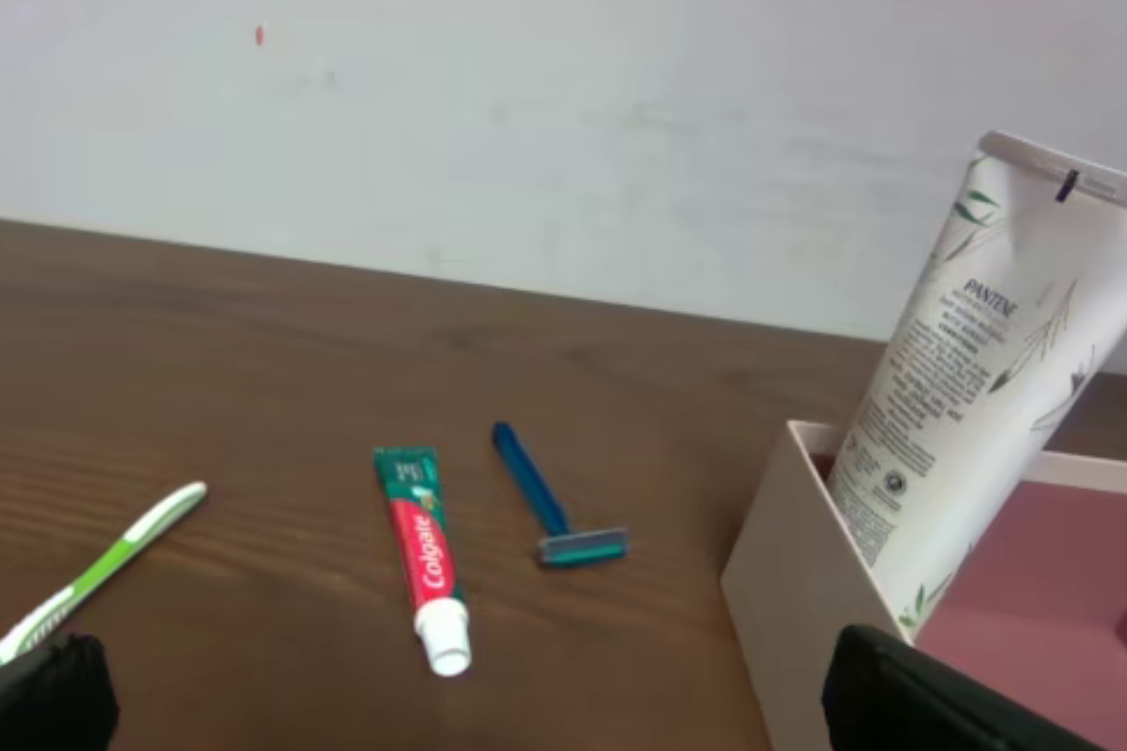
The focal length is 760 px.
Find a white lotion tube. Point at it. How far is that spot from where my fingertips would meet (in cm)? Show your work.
Where the fingertips would meet: at (445, 669), depth: about 9.5 cm
White lotion tube: at (1063, 238), depth: about 20.6 cm
Ahead = object depth - fingertip depth = 20.6 - 9.5 = 11.1 cm
Right of the fingertips: about 16.9 cm
Down from the fingertips: about -7.9 cm
Distance = sqrt(ahead^2 + right^2 + down^2) = sqrt(11.1^2 + 16.9^2 + (-7.9)^2) = 21.7 cm
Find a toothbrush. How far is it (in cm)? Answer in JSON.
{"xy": [159, 515], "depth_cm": 34.2}
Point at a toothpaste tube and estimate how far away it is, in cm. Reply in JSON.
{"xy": [407, 461], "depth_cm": 39.4}
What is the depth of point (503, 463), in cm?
41.9
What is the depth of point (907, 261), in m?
0.57
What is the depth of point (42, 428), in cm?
40.2
